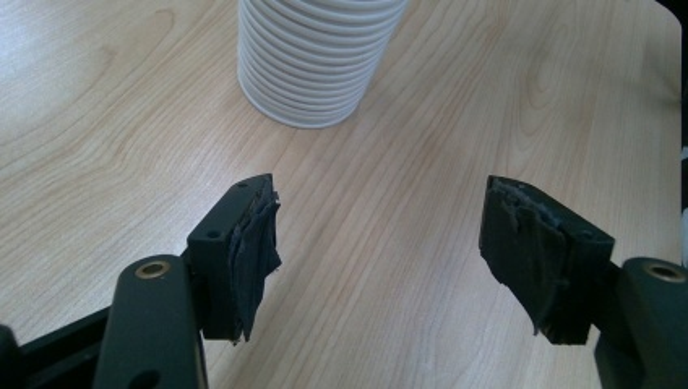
### Can you tell if pixel [34, 271] is closer to the camera than pixel [638, 162]? Write 1 for yes and 0 for no.
1

### Compare the depth of pixel [318, 359] and pixel [489, 119]. Which is farther? Tell me briefly.
Between pixel [318, 359] and pixel [489, 119], the object deeper in the scene is pixel [489, 119].

### So how far away from us is pixel [391, 256] in this picture, in millimetres? Tell me briefly.
Pixel [391, 256] is at a depth of 173 mm.

### How far is pixel [34, 271] located from pixel [348, 273], in millimetres? Tell me briefly.
The vector from pixel [34, 271] to pixel [348, 273] has a length of 122 mm.

### Figure out whether pixel [518, 242] or pixel [348, 273] is nearer the camera. Tell me briefly.
Comparing pixel [348, 273] with pixel [518, 242], the nearer to the camera is pixel [518, 242].

